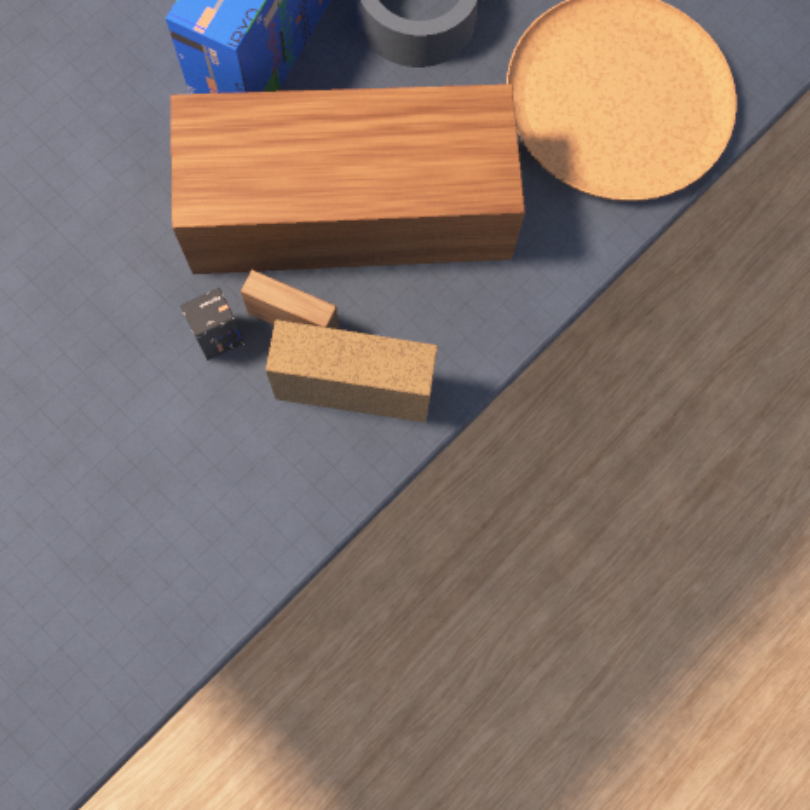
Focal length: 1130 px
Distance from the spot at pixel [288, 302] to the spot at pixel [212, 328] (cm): 6
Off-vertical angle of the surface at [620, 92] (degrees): 90
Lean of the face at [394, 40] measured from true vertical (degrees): 1
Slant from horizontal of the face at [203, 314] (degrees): 0
